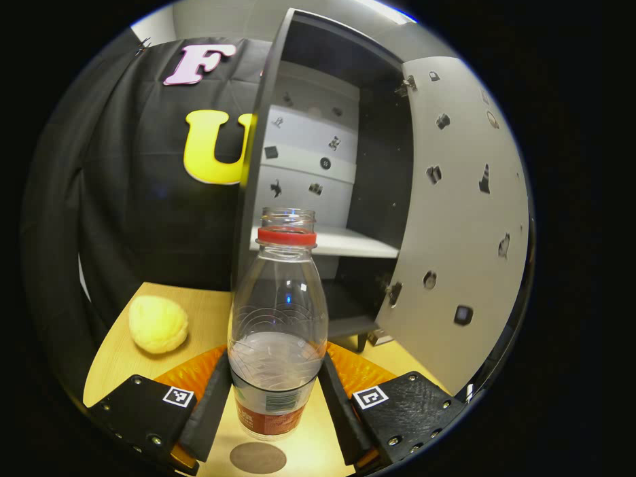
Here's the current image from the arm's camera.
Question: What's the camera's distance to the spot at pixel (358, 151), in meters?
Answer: About 0.679 meters from the camera.

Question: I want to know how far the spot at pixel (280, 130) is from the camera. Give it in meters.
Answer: It's roughly 0.560 meters from the lens.

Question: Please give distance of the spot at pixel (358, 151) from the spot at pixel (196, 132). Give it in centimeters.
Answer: I'd say 57.6 centimeters.

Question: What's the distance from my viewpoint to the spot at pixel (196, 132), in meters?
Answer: Around 0.590 meters.

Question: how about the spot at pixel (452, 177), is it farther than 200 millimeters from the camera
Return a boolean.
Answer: True

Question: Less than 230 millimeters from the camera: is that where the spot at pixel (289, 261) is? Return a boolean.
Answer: True

